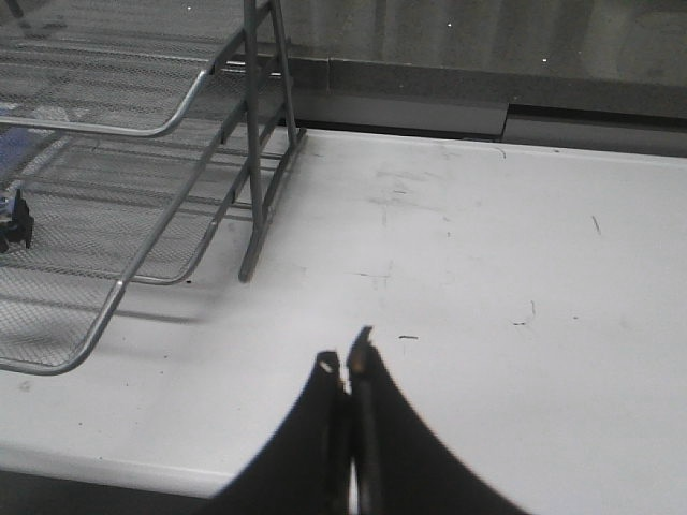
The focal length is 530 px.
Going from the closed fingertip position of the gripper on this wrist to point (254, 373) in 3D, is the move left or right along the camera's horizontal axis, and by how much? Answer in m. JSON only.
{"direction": "left", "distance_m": 0.068}

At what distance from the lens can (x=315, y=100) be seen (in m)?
0.68

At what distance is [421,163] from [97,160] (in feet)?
1.23

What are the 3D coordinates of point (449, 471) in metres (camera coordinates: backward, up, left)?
(-0.069, -0.029, -0.014)

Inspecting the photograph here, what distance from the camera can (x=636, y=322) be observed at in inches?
17.77

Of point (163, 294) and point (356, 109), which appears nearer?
point (163, 294)

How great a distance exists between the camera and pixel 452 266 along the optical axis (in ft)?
1.64

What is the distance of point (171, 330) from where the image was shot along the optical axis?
431 mm

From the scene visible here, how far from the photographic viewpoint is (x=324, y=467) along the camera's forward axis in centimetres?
7.1

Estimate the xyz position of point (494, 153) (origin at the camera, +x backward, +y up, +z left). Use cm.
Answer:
(-66.4, 11.4, -19.3)

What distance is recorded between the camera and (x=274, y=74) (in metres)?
0.60

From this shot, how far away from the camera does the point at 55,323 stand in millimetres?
434

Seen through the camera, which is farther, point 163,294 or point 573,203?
point 573,203

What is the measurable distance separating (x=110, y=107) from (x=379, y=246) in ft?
0.87

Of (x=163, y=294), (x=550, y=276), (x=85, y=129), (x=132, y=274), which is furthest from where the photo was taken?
(x=550, y=276)

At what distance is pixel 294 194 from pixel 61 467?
339 mm

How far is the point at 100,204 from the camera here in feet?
1.81

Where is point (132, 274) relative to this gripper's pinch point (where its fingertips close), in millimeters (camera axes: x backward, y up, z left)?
(-200, 15, 127)

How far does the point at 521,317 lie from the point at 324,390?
1.294 feet

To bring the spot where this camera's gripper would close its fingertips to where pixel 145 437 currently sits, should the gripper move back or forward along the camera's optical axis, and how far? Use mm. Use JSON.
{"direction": "forward", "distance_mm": 242}

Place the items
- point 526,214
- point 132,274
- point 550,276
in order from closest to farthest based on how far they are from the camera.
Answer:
point 132,274, point 550,276, point 526,214

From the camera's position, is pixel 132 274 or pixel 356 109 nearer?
pixel 132 274

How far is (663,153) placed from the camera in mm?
670

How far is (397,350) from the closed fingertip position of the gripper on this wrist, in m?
0.31

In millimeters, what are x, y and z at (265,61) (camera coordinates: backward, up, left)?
(-540, 187, 76)

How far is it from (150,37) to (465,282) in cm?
36.8

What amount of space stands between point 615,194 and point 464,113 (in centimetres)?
20.0
